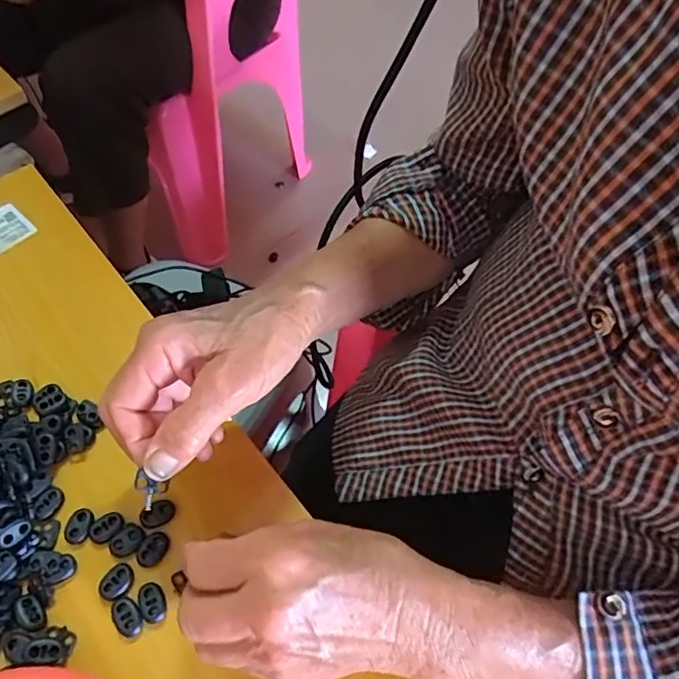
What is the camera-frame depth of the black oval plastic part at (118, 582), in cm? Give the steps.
Edges: (132, 567), (101, 598)
True span across the view ≈ 2.5 cm
Span in pixels = √((132 - 101)² + (598 - 567)²) = 44 px
Focal length ≈ 570 px
Depth = focal length · true span / span in pixels = 570 · 2.5 / 44 = 32.4 cm
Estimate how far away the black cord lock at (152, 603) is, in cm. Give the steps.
Edges: (152, 582), (152, 625)
True span across the view ≈ 2.5 cm
Span in pixels = 625 - 582 = 43 px
Depth = focal length · true span / span in pixels = 570 · 2.5 / 43 = 33.1 cm
